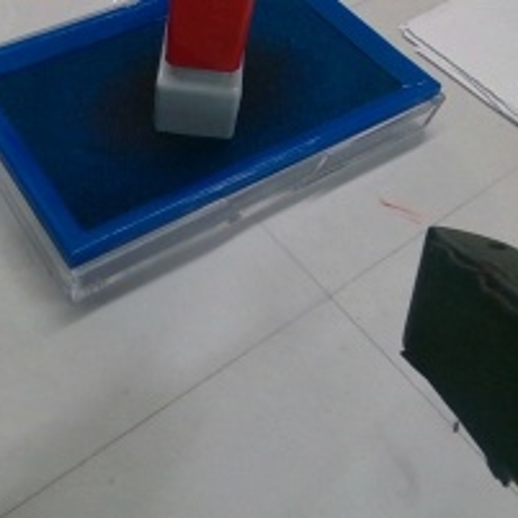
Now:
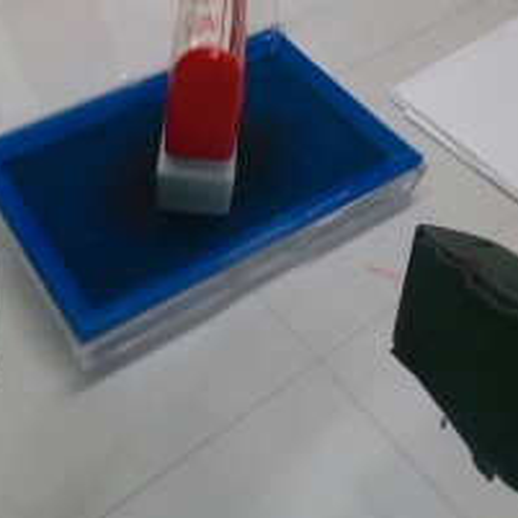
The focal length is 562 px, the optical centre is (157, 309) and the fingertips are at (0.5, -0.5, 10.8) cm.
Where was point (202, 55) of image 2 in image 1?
out of view
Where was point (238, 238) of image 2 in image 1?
[242, 163]
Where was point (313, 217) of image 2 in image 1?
[323, 145]
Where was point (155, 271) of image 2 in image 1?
[153, 195]
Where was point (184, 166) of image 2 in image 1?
[186, 80]
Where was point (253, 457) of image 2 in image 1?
[259, 394]
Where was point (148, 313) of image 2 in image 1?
[144, 240]
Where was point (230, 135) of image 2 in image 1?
[237, 50]
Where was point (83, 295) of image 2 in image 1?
[74, 217]
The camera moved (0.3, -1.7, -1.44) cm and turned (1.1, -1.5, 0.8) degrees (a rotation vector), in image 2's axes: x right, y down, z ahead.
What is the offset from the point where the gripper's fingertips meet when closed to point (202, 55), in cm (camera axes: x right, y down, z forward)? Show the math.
In image 1: out of view, so can't triangulate
Estimated depth ≈ 13.9 cm
Right of the camera = (x - centre x) × depth / focal length = (202 - 157) × 13.9 / 562 = 1.1 cm
Down from the camera = (y - centre y) × depth / focal length = (55 - 309) × 13.9 / 562 = -6.3 cm
From the fingertips = (right, down, depth) - fingertips = (1.1, -6.3, 13.9) - (0.5, -0.5, 10.8) = (0.6, -5.8, 3.1) cm
If I closed now, would that point be between the fingertips? no
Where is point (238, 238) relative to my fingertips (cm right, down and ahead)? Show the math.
In image 1: (242, 163)
Lens distortion: small
Without the rotation = (242, 163) rotated by (-1.1, 1.5, -0.8) degrees = (255, 173)
Disparity in y = 173 - 238 = -65 px
Pixels from centre = 173 - 309 = -136 px
Depth = (focal length × move down - pixels from centre × move ahead) / disparity = (562 × (-1.7) - (-136) × (-1.44)) / (-65) = (-955.4 - 195.84) / (-65) = -1151.24 / (-65) = 17.7 cm
Right of the camera = (x - centre x) × depth / focal length = (238 - 157) × 17.7 / 562 = 2.6 cm
Down from the camera = (y - centre y) × depth / focal length = (238 - 309) × 17.7 / 562 = -2.2 cm
From the fingertips = (right, down, depth) - fingertips = (2.6, -2.2, 17.7) - (0.5, -0.5, 10.8) = (2.1, -1.7, 6.9) cm
If I closed now, would that point be between the fingertips? no
